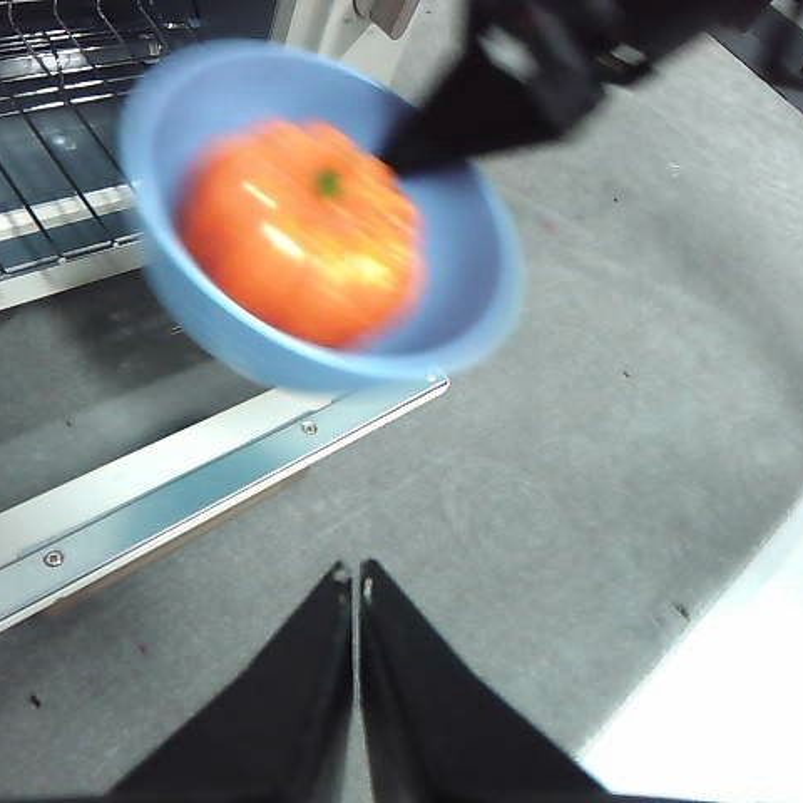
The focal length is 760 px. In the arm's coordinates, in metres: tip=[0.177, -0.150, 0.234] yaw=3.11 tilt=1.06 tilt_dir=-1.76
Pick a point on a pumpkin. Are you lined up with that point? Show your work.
Pumpkin: at (303, 226)
Where the gripper would land if lowered vertically: below the picture
Offset right in the picture ~ -0.007 m
Offset up in the picture ~ 0.146 m
Picture right, in the arm's axes = (cos(yaw), sin(yaw)) = (cos(3.11), sin(3.11)) = (-1.000, 0.032)
Picture up, in the arm's axes = (-sin(yaw), cos(yaw)) = (-0.032, -1.000)
Move = offset right * picture right + offset up * picture up = -0.007 * (-1.000, 0.032) + 0.146 * (-0.032, -1.000) = (0.002, -0.146) m
Target = tip + move = (0.177, -0.150) + (0.002, -0.146) = (0.179, -0.296) m
Distance to move = sqrt(0.002**2 + (-0.146)**2) = 0.146 m
Lined up (within 0.02 m)? 0.146 >= 0.02, so no
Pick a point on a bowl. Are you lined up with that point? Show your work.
Bowl: at (479, 318)
Where the gripper would land if lowered vertically: below the picture
Offset right in the picture ~ 0.063 m
Offset up in the picture ~ 0.139 m
Picture right, in the arm's axes = (cos(yaw), sin(yaw)) = (cos(3.11), sin(3.11)) = (-1.000, 0.032)
Picture up, in the arm's axes = (-sin(yaw), cos(yaw)) = (-0.032, -1.000)
Move = offset right * picture right + offset up * picture up = 0.063 * (-1.000, 0.032) + 0.139 * (-0.032, -1.000) = (-0.067, -0.137) m
Target = tip + move = (0.177, -0.150) + (-0.067, -0.137) = (0.110, -0.287) m
Distance to move = sqrt((-0.067)**2 + (-0.137)**2) = 0.153 m
Lined up (within 0.02 m)? 0.153 >= 0.02, so no
